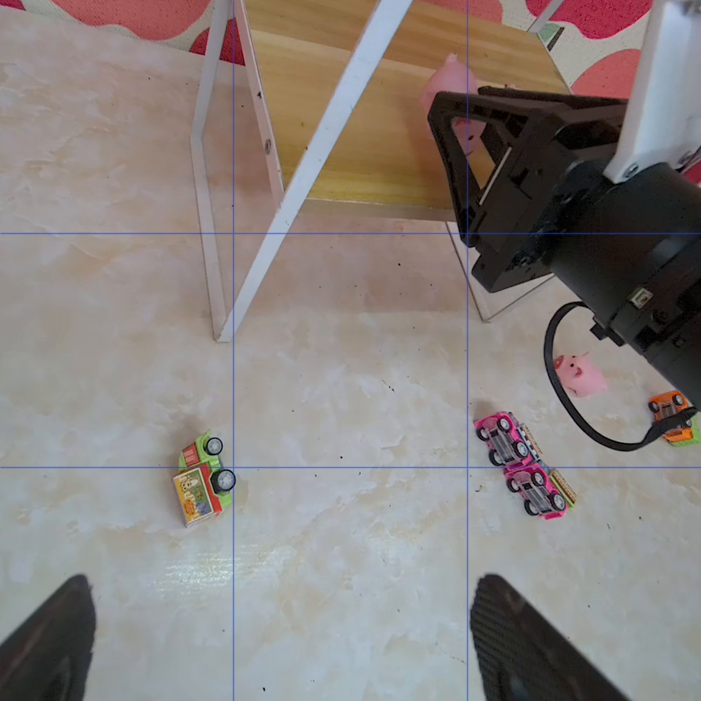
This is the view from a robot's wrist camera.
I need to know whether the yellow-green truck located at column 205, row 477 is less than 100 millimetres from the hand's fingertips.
no
